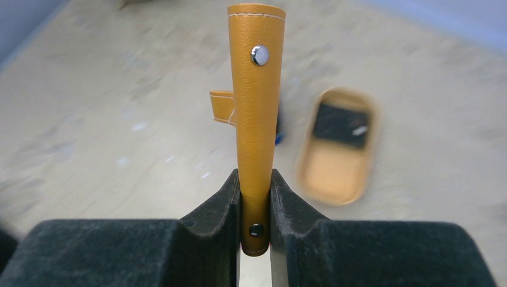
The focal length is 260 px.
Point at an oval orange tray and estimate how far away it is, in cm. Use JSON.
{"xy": [335, 174], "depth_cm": 42.4}
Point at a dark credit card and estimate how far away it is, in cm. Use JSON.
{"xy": [341, 123], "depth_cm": 42.7}
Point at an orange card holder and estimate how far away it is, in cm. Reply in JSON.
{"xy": [257, 119], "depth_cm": 9.8}
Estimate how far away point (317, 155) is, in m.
0.43
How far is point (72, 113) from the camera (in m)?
0.48
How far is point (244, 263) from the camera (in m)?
0.39
